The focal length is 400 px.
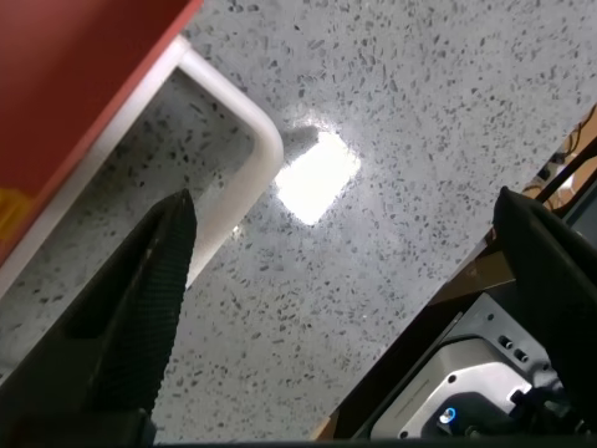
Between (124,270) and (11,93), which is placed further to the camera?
(11,93)

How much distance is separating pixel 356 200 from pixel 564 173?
9.11 inches

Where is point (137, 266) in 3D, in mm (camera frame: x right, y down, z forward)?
(-36, 10, 92)

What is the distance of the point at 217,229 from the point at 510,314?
0.289m

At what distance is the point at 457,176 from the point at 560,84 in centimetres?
8.0

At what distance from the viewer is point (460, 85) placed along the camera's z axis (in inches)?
7.81

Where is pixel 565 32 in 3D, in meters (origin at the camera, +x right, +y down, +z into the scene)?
(0.144, -0.103, 0.208)

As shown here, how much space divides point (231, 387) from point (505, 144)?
0.201 meters

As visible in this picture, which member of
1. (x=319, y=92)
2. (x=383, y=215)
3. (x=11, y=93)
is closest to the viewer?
(x=11, y=93)

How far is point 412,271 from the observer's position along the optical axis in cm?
22.8

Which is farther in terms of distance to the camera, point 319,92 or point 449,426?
point 449,426

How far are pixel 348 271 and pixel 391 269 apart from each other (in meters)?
0.026

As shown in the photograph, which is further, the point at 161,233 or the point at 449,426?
the point at 449,426

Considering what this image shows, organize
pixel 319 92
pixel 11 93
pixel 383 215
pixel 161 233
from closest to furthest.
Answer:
pixel 161 233 → pixel 11 93 → pixel 319 92 → pixel 383 215

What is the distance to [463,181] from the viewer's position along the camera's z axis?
0.219 meters

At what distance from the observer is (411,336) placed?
343mm

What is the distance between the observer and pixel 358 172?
19.7 centimetres

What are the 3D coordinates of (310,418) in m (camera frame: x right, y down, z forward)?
(0.007, 0.117, 0.241)

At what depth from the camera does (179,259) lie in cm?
10.8

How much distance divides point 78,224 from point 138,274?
0.310 feet

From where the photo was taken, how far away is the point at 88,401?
0.215 feet

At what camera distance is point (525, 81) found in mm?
210

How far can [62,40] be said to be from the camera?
0.142m
